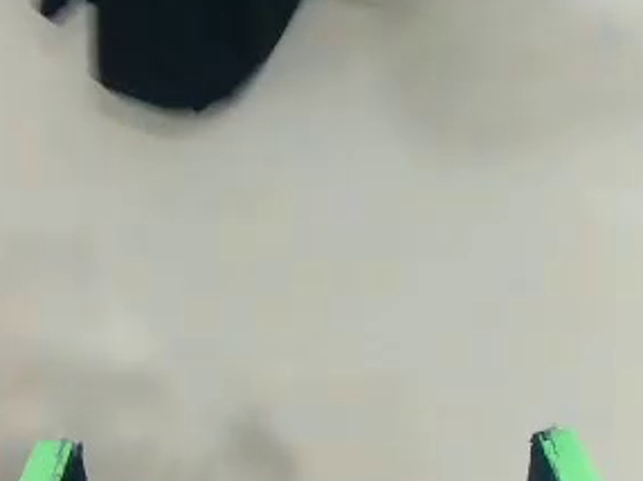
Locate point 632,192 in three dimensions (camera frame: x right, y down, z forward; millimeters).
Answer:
(196, -29, 488)

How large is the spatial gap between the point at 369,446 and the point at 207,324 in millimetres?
115

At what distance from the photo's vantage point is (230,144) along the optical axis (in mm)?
457

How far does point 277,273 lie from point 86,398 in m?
0.129

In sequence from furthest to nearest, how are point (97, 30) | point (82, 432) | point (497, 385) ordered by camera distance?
point (497, 385) > point (82, 432) > point (97, 30)

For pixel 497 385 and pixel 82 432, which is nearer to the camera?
pixel 82 432

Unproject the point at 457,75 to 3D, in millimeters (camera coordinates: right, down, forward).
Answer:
(82, -98, 477)

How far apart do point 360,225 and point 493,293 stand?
0.088 metres

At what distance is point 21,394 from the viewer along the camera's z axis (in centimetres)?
43.3

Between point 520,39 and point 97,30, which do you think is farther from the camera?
point 520,39

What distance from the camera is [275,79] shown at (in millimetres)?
462

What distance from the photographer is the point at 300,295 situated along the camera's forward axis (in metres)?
0.457

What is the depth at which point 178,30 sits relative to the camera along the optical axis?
0.377m

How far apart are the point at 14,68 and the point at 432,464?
0.335 meters

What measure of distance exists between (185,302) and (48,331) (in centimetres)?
8.0

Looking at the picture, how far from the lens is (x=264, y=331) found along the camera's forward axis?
0.453m

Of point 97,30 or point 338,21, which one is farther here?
point 338,21

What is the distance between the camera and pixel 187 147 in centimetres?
45.4

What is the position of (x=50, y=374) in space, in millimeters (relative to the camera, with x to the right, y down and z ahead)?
(-151, 76, 436)

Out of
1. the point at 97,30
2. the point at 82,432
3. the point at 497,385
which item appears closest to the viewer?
the point at 97,30

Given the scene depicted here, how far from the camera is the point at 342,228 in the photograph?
462mm

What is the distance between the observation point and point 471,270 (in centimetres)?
47.1

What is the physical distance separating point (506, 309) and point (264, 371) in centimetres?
14.6
